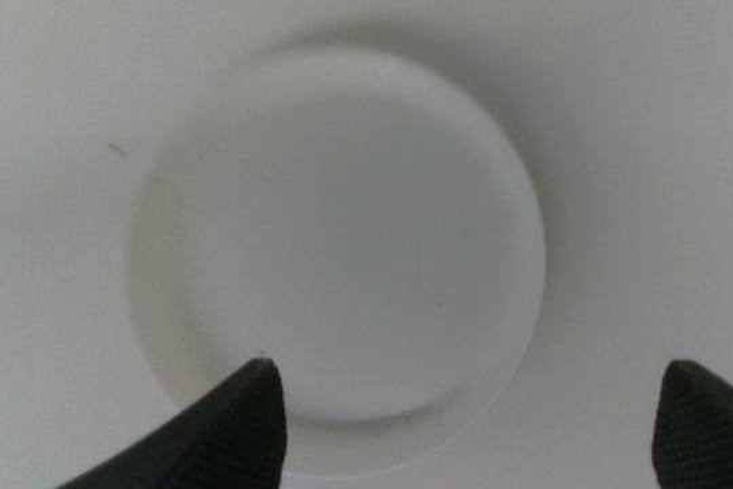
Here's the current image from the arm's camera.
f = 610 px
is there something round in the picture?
yes, there's a round white dish in view.
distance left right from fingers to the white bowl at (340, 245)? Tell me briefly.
Estimate: 50 mm left.
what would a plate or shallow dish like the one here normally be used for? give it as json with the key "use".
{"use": "holding or serving food"}
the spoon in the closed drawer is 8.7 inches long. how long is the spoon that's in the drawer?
8.7 inches
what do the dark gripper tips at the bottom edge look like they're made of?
they look like black rubber or plastic with ridges.
